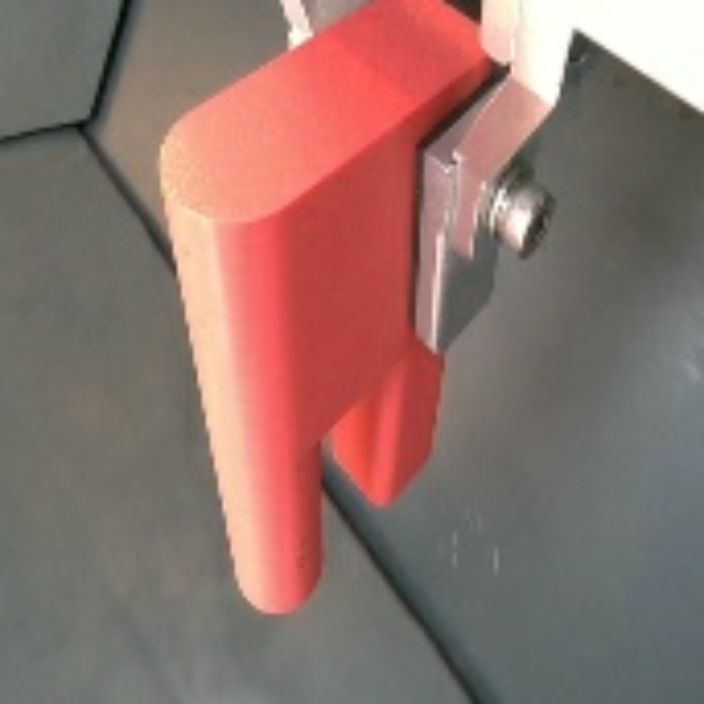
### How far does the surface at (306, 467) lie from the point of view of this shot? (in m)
0.142

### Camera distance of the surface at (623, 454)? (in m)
0.299

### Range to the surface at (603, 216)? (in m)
0.299

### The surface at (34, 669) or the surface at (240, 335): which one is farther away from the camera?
surface at (34, 669)

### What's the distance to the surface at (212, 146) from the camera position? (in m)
0.107

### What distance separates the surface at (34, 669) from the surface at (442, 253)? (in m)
0.341

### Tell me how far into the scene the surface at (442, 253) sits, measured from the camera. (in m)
0.122

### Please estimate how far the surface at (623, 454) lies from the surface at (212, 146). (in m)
0.253

